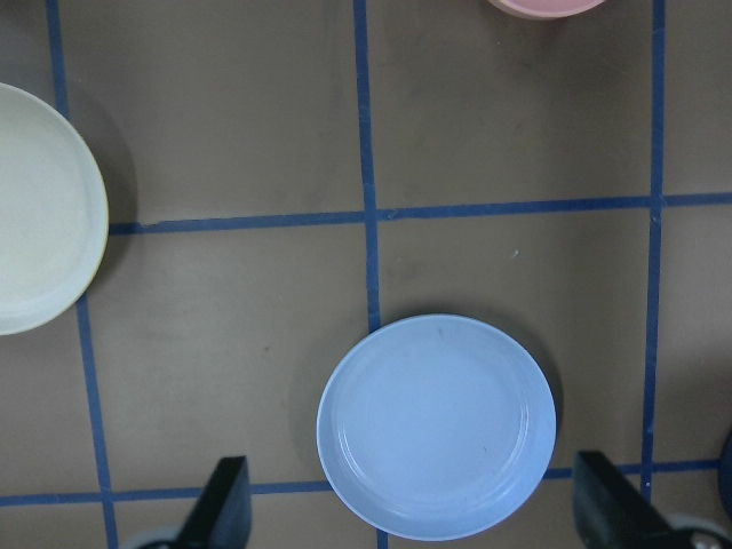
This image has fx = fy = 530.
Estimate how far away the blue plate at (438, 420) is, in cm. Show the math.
Physical size ≈ 20.0 cm
Opposite edges: (317, 427), (555, 427)
Size in pixels = 555 − 317 = 238 px
Distance from the camera = focal length × physical size / size in pixels = 530 × 20.0 / 238 = 44.5 cm
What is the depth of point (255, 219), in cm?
44.3
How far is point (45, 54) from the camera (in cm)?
42.4
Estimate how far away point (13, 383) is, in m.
0.46
